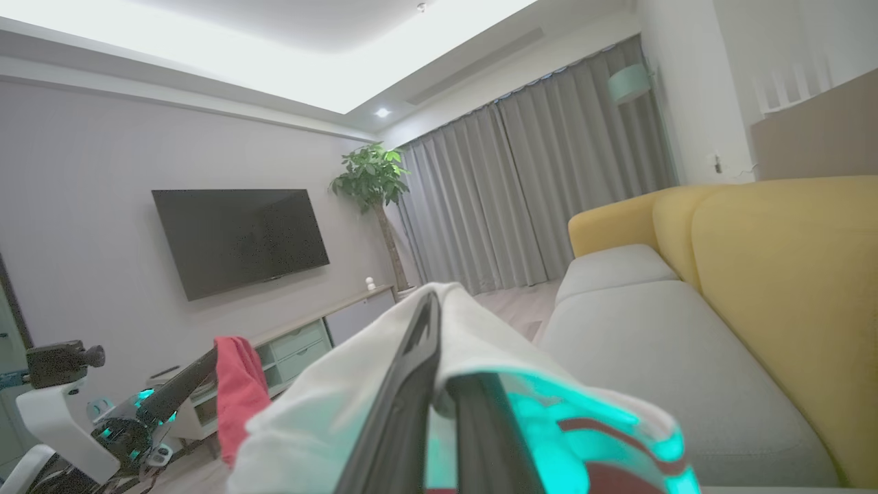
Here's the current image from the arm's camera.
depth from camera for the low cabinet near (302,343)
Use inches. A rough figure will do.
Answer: about 95 in
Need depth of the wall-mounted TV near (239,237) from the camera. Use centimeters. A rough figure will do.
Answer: about 249 cm
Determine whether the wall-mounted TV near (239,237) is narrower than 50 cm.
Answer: no
